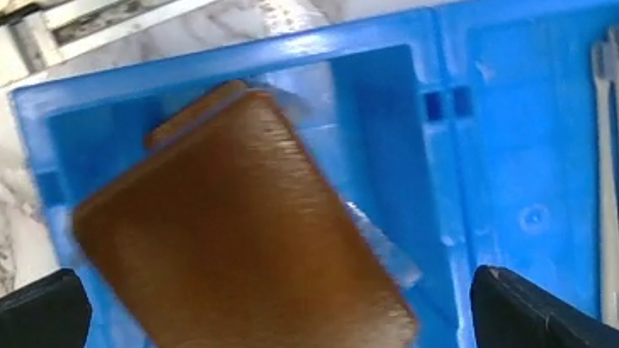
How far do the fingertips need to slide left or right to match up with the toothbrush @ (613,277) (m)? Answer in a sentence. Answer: Lining my fingers up with the toothbrush @ (613,277) takes a sideways move of 0.183 m to the right.
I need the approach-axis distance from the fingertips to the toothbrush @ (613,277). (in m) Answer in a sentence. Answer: The toothbrush @ (613,277) lies ahead of the gripper tips, along the gripper axis, by 0.128 m.
